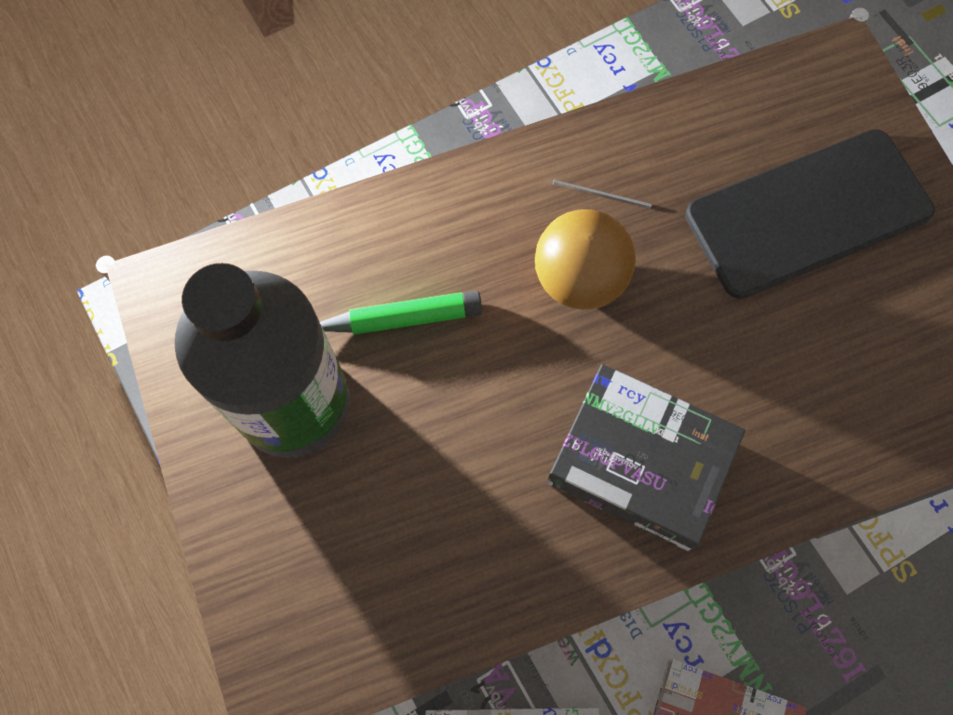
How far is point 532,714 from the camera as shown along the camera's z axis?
90.3cm

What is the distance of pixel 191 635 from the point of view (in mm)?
1583

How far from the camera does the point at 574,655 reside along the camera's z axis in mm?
935

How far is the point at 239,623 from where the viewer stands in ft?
1.602

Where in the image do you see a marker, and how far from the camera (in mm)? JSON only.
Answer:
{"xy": [406, 314], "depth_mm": 529}

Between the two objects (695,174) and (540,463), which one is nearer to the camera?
(540,463)

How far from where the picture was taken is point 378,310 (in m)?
0.529

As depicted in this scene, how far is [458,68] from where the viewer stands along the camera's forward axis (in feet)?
6.382

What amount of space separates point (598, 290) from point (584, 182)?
0.099 m

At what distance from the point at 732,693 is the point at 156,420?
25.39 inches

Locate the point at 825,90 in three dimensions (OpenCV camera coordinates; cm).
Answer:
(22.4, -17.1, 59.2)

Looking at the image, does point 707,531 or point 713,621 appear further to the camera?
point 713,621

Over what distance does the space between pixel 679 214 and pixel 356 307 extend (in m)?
0.205

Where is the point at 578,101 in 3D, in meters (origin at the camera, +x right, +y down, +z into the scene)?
(0.126, -0.318, 1.142)

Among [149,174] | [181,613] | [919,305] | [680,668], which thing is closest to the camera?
[919,305]

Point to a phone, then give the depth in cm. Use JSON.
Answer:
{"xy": [808, 213], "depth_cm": 55.5}

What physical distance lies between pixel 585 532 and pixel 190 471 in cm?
22.2

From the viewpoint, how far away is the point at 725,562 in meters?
0.498

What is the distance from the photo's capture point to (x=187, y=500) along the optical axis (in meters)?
0.509
